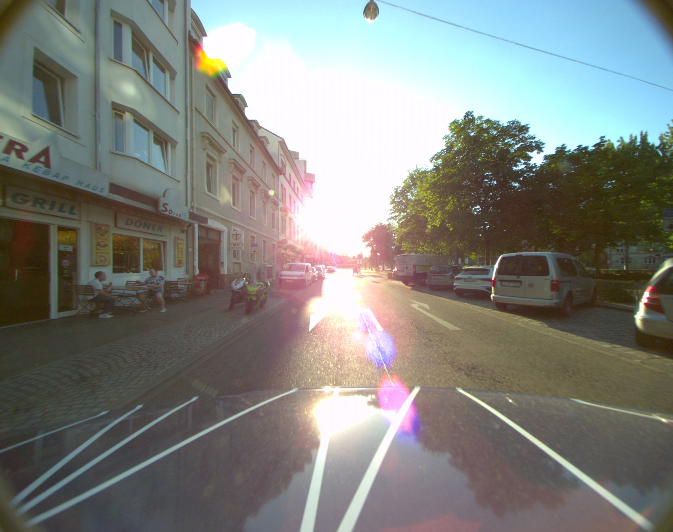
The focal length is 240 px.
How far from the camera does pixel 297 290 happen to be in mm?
16219

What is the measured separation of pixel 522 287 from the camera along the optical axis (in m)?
6.68

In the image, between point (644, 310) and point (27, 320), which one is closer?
point (644, 310)

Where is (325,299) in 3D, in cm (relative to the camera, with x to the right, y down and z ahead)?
(-64, 157, 1212)

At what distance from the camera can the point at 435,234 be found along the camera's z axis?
18.6 m

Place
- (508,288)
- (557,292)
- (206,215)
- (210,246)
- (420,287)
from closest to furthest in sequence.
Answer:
(557,292) → (508,288) → (206,215) → (210,246) → (420,287)

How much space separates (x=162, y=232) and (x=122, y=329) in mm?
4651

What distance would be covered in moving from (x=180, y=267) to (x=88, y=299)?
4200 mm

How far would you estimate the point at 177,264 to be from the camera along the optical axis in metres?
10.1

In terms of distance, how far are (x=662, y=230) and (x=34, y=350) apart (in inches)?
650

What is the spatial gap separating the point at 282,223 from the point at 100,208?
72.2ft

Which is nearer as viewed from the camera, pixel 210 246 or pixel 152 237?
pixel 152 237

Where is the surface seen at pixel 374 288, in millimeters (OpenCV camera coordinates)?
(2695, 1447, 17616)

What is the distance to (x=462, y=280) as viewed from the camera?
33.9ft

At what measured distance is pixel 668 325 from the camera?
12.2 ft

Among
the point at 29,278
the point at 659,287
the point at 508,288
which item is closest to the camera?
the point at 659,287

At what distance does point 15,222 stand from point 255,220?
1434 centimetres

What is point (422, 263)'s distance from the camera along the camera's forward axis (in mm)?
16581

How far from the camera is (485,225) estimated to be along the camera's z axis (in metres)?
14.4

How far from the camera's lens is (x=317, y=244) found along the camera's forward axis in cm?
7098

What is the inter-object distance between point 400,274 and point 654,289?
1364 cm

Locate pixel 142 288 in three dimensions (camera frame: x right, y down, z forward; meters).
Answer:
(-6.19, 0.63, 7.47)

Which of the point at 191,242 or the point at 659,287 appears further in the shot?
the point at 191,242
